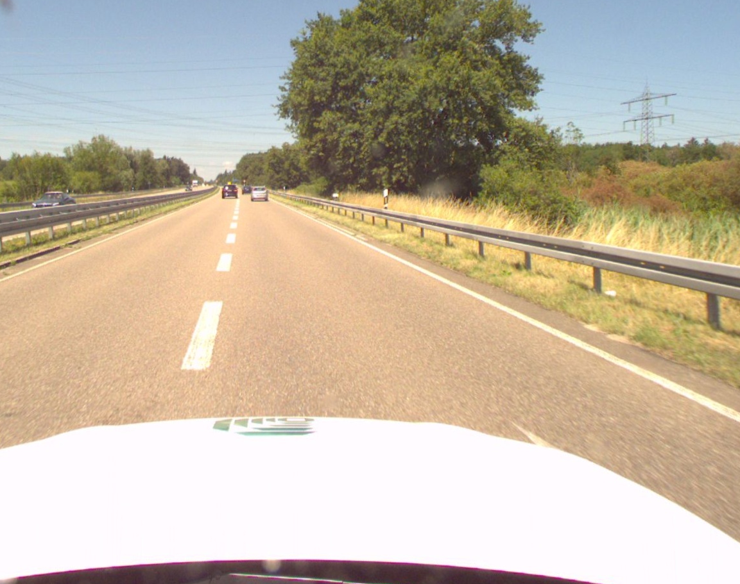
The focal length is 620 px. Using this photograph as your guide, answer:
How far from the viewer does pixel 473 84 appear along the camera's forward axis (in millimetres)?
35027

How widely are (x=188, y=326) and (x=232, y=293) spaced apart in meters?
2.17

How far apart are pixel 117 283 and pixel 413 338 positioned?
550cm

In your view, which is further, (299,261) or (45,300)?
(299,261)

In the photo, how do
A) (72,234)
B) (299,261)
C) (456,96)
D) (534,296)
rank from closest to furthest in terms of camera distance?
(534,296)
(299,261)
(72,234)
(456,96)

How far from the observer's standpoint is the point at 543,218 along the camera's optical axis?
759 inches

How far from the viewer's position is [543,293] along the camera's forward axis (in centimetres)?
877

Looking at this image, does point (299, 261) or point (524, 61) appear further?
point (524, 61)

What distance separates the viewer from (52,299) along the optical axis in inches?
320

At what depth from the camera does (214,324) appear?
686 centimetres

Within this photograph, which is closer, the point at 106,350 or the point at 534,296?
the point at 106,350

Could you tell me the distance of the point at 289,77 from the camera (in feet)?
165

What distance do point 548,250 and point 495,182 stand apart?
34.7 feet

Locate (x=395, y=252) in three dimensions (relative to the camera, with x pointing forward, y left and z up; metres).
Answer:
(14.34, -0.47, 0.90)

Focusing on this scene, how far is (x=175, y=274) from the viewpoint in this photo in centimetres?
1064

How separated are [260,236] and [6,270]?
880 cm

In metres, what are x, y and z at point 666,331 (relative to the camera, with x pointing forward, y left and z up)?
(6.83, -2.78, -0.31)

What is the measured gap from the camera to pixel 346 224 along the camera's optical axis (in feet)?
76.2

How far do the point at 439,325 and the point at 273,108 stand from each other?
4757 centimetres

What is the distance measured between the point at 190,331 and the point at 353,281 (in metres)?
3.95

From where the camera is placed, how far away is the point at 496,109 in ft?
122

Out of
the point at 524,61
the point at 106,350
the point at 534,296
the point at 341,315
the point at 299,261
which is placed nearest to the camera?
the point at 106,350

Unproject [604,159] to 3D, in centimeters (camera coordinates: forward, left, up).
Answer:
(4666, -1602, 948)
